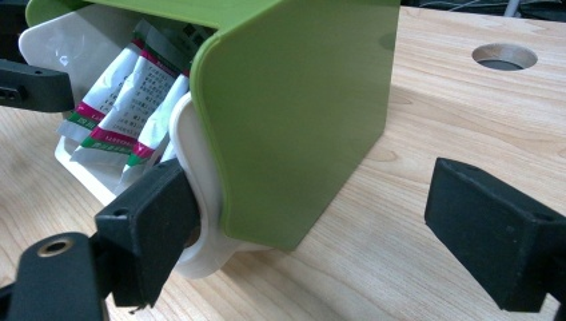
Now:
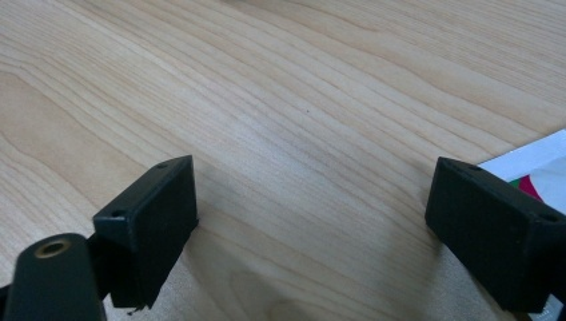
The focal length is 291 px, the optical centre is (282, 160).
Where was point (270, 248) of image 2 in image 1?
out of view
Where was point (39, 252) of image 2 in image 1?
on the gripper
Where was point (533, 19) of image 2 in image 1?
out of view
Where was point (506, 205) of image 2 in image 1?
on the gripper
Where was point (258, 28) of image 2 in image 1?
[281, 308]
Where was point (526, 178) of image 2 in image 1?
out of view
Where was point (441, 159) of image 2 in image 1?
on the gripper
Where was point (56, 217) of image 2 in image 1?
out of view
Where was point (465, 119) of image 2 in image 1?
out of view
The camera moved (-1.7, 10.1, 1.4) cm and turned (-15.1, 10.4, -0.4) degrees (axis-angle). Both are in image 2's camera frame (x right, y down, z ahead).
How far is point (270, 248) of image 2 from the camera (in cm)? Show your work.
Match in image 1: out of view, so can't triangulate
Depth ≈ 9.6 cm
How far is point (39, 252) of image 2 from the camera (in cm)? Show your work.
Match in image 1: it moves with the camera, so can't triangulate
Depth ≈ 5.6 cm
